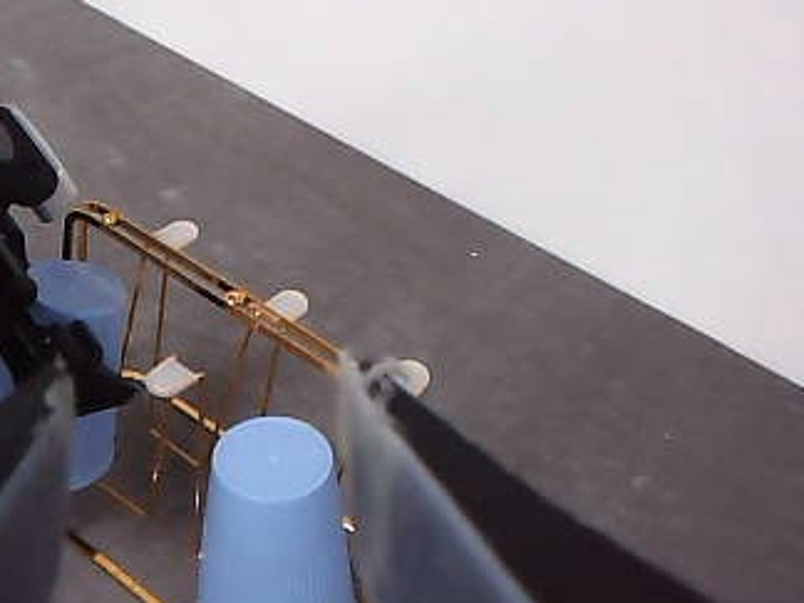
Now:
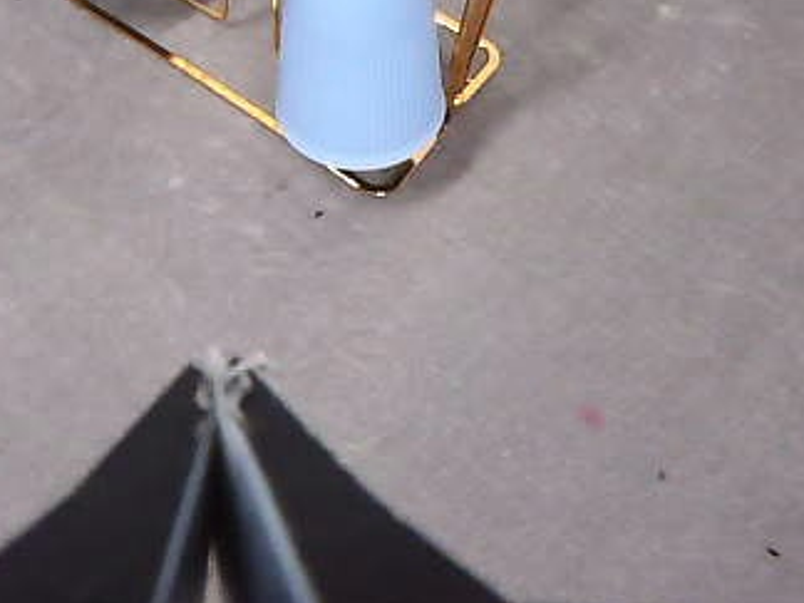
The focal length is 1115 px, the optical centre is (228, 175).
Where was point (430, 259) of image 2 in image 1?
out of view
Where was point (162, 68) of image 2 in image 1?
[82, 563]
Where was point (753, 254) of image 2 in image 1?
out of view
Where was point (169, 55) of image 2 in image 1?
[91, 551]
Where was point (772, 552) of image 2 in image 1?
out of view
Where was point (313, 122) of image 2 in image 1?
out of view
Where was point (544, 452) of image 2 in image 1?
out of view
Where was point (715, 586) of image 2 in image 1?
out of view
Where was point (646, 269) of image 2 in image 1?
out of view
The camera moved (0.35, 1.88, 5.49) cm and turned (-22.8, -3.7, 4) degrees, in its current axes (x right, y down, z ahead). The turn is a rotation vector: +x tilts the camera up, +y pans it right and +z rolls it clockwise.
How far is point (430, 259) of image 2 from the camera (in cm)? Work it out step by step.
In image 1: out of view, so can't triangulate
Estimated depth: about 54.5 cm
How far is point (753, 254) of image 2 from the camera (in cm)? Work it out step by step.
In image 1: out of view, so can't triangulate
Estimated depth: about 55.6 cm
